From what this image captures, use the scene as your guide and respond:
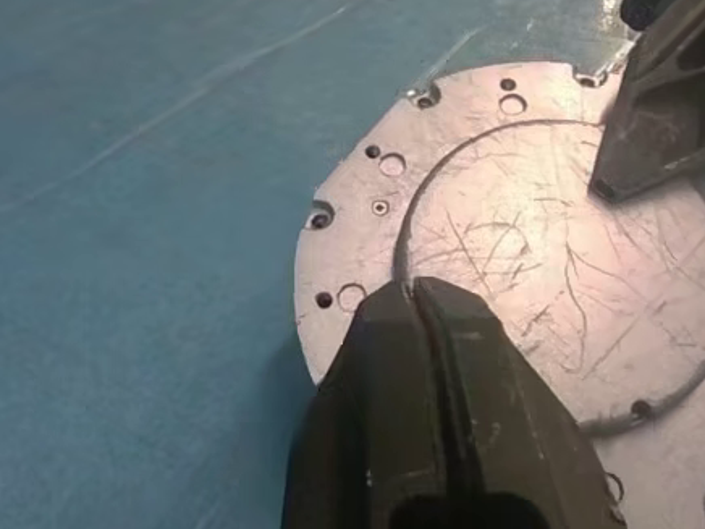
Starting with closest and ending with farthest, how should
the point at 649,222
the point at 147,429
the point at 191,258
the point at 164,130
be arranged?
the point at 649,222 < the point at 147,429 < the point at 191,258 < the point at 164,130

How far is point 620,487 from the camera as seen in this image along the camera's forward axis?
0.318ft

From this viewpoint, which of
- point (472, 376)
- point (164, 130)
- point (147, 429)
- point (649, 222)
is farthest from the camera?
point (164, 130)

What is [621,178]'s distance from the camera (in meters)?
0.118

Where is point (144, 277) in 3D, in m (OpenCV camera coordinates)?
(-0.056, 0.004, 0.168)

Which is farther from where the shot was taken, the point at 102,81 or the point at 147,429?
the point at 102,81

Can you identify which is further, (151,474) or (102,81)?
(102,81)

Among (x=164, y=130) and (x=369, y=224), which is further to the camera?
(x=164, y=130)

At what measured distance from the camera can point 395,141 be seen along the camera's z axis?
0.130 meters

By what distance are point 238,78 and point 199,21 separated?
0.051m

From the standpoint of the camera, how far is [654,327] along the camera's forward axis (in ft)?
0.348

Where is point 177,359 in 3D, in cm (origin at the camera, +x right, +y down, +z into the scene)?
(-4.2, 2.3, 15.2)

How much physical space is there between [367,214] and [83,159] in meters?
0.123

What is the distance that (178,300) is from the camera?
16.4cm

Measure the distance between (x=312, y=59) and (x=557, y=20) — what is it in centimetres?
12.2

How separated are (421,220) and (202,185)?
0.099 m

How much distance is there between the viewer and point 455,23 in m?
0.280

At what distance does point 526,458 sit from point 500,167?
0.074m

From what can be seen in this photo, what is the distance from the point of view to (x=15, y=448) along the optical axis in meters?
0.135

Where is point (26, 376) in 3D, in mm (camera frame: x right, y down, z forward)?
(-77, 26, 147)

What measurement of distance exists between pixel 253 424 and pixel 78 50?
0.183 m

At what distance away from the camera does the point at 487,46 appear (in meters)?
0.267

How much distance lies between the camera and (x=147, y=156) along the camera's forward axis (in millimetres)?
203
